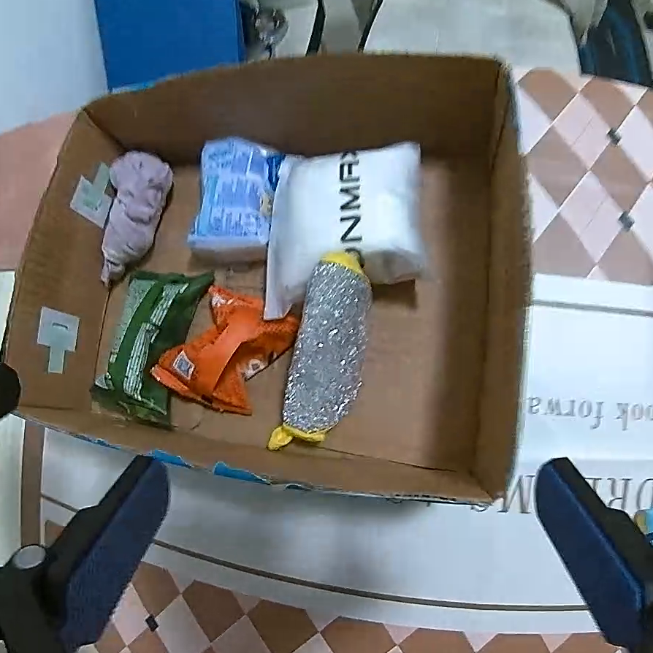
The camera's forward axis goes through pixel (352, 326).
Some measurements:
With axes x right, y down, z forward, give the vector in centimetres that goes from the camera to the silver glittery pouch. (-1.2, 1.0, 25.9)
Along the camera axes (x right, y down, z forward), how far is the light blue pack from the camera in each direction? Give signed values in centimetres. (-8.3, -9.2, 30.3)
